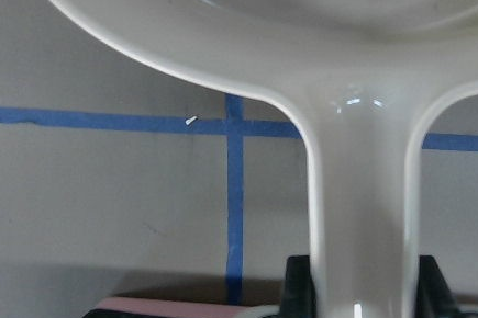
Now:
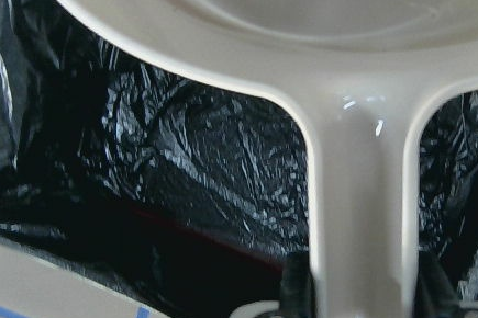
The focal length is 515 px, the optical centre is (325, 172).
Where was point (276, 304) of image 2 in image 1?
on the gripper
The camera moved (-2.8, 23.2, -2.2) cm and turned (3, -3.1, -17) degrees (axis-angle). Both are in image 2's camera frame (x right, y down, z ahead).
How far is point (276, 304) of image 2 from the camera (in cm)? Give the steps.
In image 1: it moves with the camera, so can't triangulate
Depth ≈ 12.8 cm
